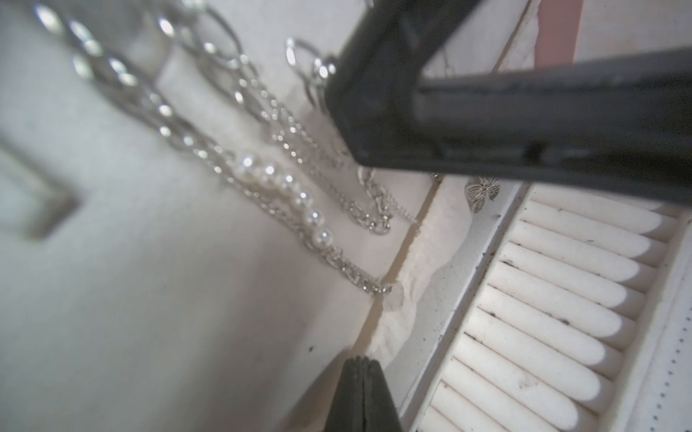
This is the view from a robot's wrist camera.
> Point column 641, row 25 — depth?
about 219 millimetres
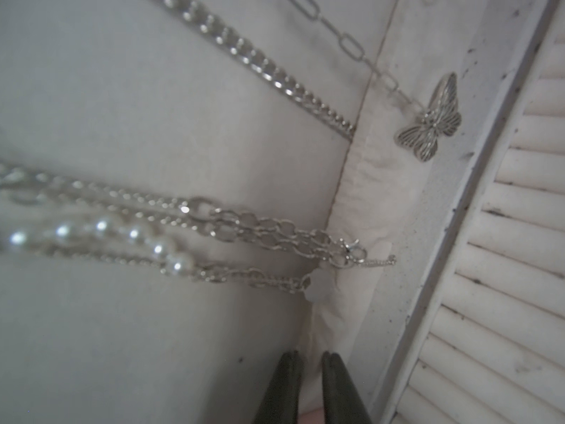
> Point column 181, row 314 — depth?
about 64 millimetres
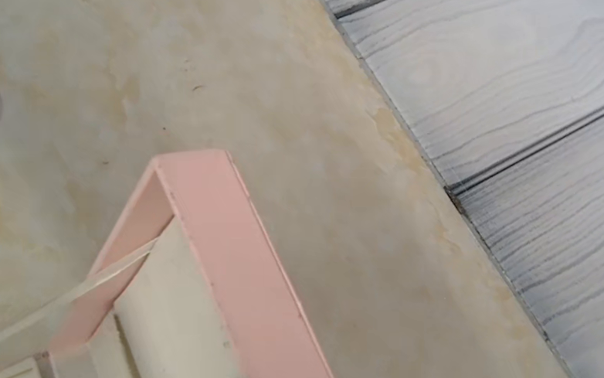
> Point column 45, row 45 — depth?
about 434 millimetres
